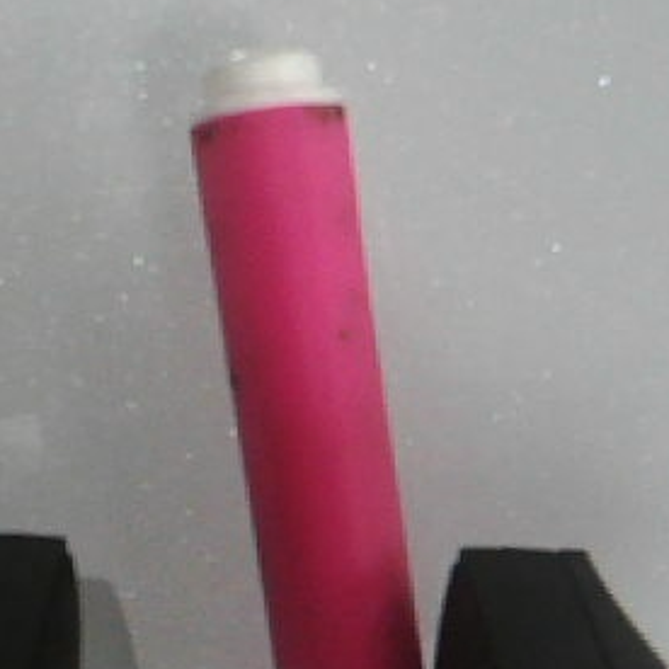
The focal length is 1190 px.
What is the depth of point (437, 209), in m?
0.128
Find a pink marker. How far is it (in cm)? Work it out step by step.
Pixel: (272, 139)
Endpoints: (259, 535), (400, 514)
Apparent span = sqrt((400 - 259)**2 + (535 - 514)**2) = 143 px
Physical span ~ 1.3 cm
Distance from the camera = focal length * physical span / apparent span = 1190 * 1.3 / 143 = 10.8 cm
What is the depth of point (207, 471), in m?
0.130
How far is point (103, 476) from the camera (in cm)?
13.0
